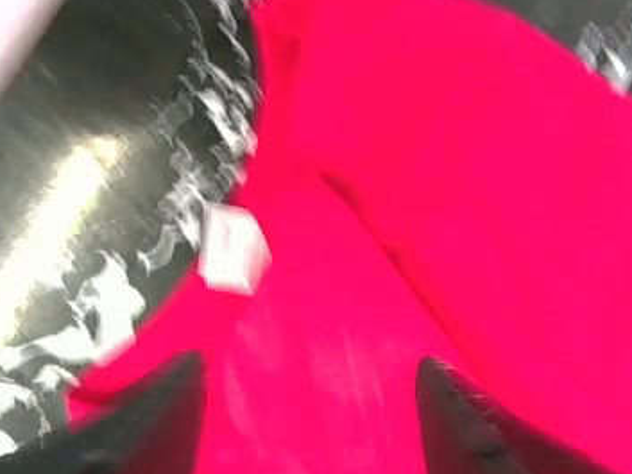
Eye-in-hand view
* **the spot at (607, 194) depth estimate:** 249mm
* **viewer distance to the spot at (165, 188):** 241mm
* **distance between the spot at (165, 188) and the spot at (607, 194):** 156mm
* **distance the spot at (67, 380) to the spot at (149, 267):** 52mm
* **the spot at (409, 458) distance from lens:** 251mm
